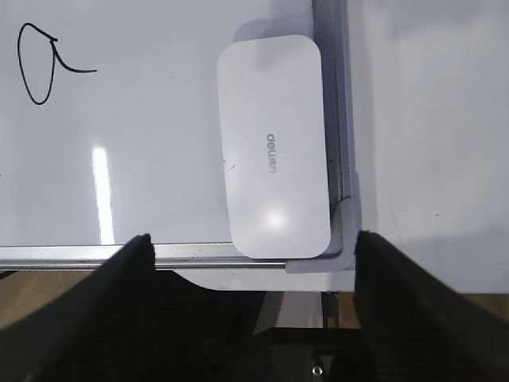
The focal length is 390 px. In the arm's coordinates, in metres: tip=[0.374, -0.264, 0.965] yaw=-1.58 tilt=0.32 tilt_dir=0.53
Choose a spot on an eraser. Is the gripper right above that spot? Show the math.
Eraser: pixel (273, 144)
Where the gripper would land: (279, 192)
Gap right in the picture ≈ -0.003 m
Gap up in the picture ≈ 0.028 m
Picture right, in the arm's axes = (cos(yaw), sin(yaw)) = (cos(-1.58), sin(-1.58)) = (-0.009, -1.000)
Picture up, in the arm's axes = (-sin(yaw), cos(yaw)) = (1.000, -0.009)
Move = gap right * picture right + gap up * picture up = -0.003 * (-0.009, -1.000) + 0.028 * (1.000, -0.009) = (0.028, 0.003) m
Target = tip + move = (0.374, -0.264) + (0.028, 0.003) = (0.402, -0.261) m
Length of the move = sqrt(0.028^2 + 0.003^2) = 0.028 m
Lined up (within 0.02 m)? 0.028 >= 0.02, so no
